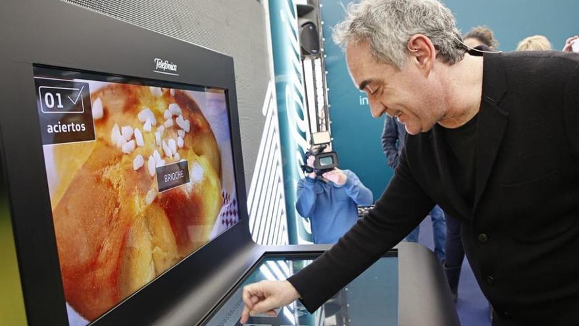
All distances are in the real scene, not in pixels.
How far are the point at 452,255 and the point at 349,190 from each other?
97 cm

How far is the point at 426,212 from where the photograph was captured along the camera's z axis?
124 centimetres

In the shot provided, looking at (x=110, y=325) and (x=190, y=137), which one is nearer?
(x=110, y=325)

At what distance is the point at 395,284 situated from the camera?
45.0 inches

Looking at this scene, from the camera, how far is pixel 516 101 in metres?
0.94

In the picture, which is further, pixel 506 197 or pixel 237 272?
pixel 237 272

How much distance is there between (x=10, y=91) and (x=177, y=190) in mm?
469

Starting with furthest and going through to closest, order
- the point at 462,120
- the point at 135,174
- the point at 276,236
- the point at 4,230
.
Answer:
the point at 276,236
the point at 462,120
the point at 135,174
the point at 4,230

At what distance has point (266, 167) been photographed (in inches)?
93.4

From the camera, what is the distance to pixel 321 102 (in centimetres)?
470

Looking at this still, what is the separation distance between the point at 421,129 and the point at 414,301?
0.41 metres

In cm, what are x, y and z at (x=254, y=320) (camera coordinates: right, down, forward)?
(-8, 38, 101)

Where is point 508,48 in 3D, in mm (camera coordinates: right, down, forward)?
(2393, -1248, 4574)

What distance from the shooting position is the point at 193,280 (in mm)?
1043

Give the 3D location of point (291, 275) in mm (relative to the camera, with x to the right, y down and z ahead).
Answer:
(5, 317, 1183)

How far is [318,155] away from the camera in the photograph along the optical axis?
2504 millimetres

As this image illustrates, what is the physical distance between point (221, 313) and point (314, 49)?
3.18 meters

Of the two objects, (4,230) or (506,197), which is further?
(506,197)

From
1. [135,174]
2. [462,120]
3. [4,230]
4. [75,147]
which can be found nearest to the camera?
[4,230]

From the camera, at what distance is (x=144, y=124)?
2.93 feet

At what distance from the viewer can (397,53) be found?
92 centimetres

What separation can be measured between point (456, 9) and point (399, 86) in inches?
169

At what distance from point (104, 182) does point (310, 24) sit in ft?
10.8
